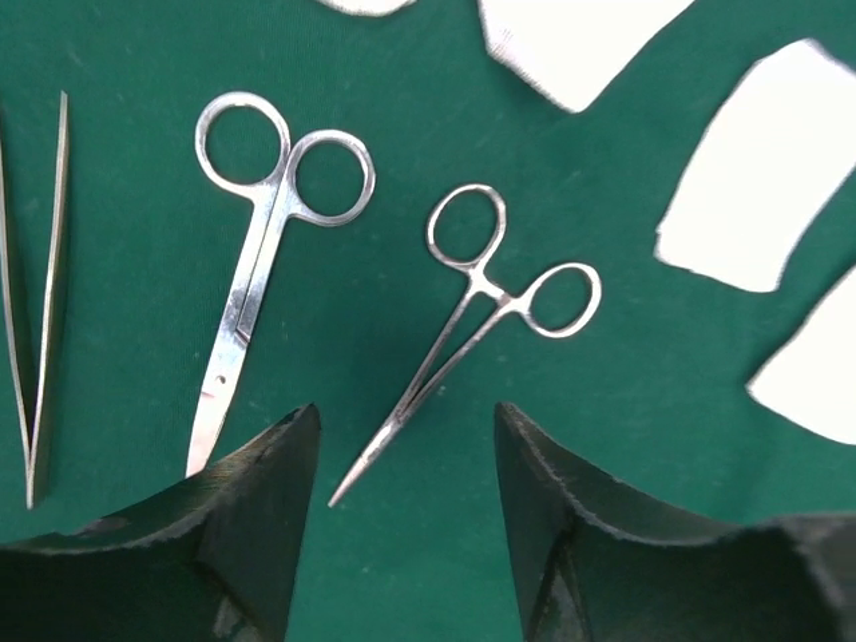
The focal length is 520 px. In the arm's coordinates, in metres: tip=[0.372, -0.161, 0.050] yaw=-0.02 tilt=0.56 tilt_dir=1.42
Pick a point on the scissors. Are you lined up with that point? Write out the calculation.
Scissors: pixel (274, 197)
Spot straight below the gripper: (403, 368)
Gap right in the picture ≈ -0.039 m
Gap up in the picture ≈ 0.057 m
Picture right, in the arm's axes = (cos(yaw), sin(yaw)) = (cos(-0.02), sin(-0.02)) = (1.000, -0.020)
Picture up, in the arm's axes = (-sin(yaw), cos(yaw)) = (0.020, 1.000)
Move = gap right × picture right + gap up × picture up = -0.039 × (1.000, -0.020) + 0.057 × (0.020, 1.000) = (-0.038, 0.058) m
New position = tip + move = (0.372, -0.161) + (-0.038, 0.058) = (0.334, -0.103) m
Length of the move = √((-0.038)² + 0.058²) = 0.069 m
Lined up (within 0.02 m)? 0.069 ≥ 0.02, so no
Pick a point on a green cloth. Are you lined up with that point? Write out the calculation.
Green cloth: pixel (644, 395)
Spot straight below the gripper: (403, 368)
Gap right in the picture ≈ 0.090 m
Gap up in the picture ≈ -0.014 m
Picture right, in the arm's axes = (cos(yaw), sin(yaw)) = (cos(-0.02), sin(-0.02)) = (1.000, -0.020)
Picture up, in the arm's axes = (-sin(yaw), cos(yaw)) = (0.020, 1.000)
Move = gap right × picture right + gap up × picture up = 0.090 × (1.000, -0.020) + (-0.014) × (0.020, 1.000) = (0.090, -0.016) m
New position = tip + move = (0.372, -0.161) + (0.090, -0.016) = (0.462, -0.177) m
Length of the move = √(0.090² + (-0.016)²) = 0.091 m
Lined up (within 0.02 m)? 0.091 ≥ 0.02, so no
